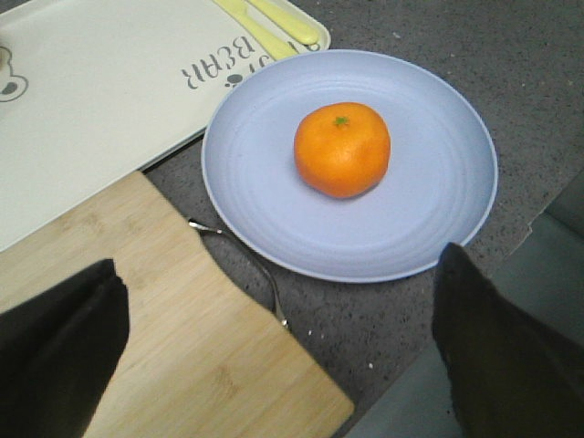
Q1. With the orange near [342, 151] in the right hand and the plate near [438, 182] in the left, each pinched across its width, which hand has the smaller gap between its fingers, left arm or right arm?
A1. Right arm

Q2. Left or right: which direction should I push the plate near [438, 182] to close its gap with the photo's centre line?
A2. Left

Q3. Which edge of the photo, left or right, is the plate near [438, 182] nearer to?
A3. Right

